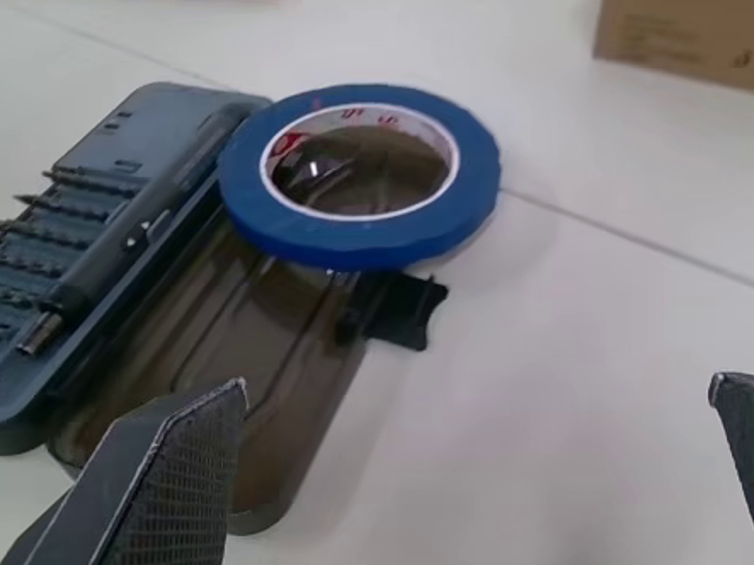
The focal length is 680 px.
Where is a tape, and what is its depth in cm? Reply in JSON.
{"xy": [295, 232], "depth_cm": 24.1}
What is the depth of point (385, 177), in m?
0.278
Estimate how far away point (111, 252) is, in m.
0.247
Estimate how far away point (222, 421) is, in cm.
9.3
